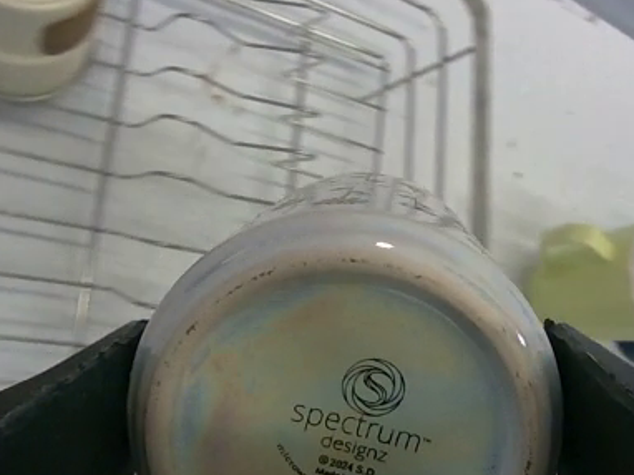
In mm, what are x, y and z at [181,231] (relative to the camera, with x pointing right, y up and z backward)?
(-79, 3, -391)

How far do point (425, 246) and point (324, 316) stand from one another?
0.02 m

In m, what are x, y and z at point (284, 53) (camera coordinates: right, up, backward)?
(-0.021, 0.125, -0.449)

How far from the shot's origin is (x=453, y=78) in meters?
0.52

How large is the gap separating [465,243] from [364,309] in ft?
0.08

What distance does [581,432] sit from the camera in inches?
4.38

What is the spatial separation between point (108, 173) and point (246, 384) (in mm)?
284

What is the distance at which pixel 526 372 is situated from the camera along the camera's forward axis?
4.50 inches

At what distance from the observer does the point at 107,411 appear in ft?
0.41

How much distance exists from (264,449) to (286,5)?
1.285 feet

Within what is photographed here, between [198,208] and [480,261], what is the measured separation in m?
0.30

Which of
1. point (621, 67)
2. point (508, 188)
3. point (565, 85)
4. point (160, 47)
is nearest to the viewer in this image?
point (160, 47)

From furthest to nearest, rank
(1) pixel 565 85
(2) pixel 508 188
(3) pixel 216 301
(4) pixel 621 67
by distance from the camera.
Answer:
(4) pixel 621 67 > (1) pixel 565 85 > (2) pixel 508 188 > (3) pixel 216 301

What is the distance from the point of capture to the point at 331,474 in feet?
0.39

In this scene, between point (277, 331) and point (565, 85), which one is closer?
point (277, 331)

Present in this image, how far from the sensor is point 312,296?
116mm

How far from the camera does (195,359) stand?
0.393 ft

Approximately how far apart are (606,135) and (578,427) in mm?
559

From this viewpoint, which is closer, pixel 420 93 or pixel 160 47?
pixel 160 47

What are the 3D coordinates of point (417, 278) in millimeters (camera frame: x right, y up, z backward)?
(18, -7, -113)

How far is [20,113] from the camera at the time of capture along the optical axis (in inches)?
14.23

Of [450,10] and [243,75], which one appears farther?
[450,10]

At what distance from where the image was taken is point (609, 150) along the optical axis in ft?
1.97
